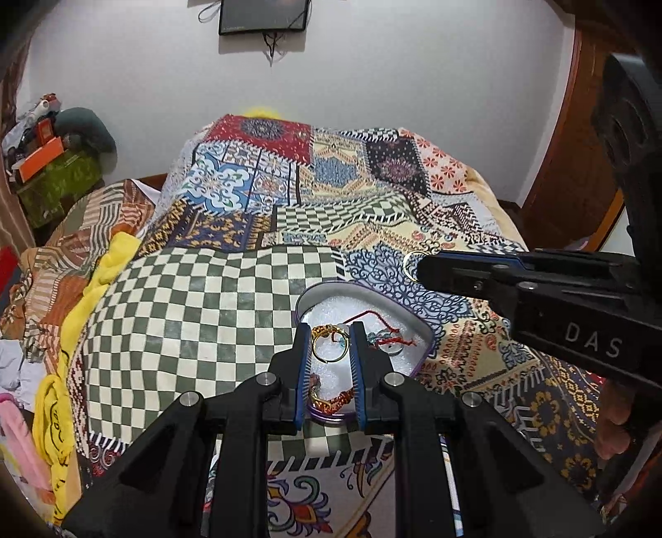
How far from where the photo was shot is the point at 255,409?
0.064 metres

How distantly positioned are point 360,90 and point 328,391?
53.85 inches

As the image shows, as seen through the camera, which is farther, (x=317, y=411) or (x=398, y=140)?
(x=398, y=140)

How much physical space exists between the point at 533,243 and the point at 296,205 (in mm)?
2003

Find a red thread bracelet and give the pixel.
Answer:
[394,339]

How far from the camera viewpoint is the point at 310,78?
1000 millimetres

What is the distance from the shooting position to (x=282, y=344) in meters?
0.190

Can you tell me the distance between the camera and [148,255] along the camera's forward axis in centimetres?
21.1

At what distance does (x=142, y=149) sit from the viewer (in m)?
1.019

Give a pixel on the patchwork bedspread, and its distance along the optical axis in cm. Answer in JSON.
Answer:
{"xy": [265, 298], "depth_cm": 20.5}

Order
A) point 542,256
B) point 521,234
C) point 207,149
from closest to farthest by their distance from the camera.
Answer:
point 542,256 < point 207,149 < point 521,234

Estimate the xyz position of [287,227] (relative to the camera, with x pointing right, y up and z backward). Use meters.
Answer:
(-0.056, 0.049, -0.315)

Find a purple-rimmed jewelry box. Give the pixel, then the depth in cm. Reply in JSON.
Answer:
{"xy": [375, 300], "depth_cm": 19.0}

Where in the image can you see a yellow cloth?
[104, 273]

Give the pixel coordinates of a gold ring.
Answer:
(329, 347)

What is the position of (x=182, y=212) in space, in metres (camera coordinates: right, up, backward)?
(-0.197, 0.071, -0.290)

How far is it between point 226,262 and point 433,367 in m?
0.199

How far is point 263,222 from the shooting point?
332 mm

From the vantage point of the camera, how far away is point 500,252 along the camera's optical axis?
31.0 centimetres

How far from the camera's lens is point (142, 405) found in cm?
12.3

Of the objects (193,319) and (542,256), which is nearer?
(542,256)

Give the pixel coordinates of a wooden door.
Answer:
(567, 166)

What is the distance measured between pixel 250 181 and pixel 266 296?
11.26 inches
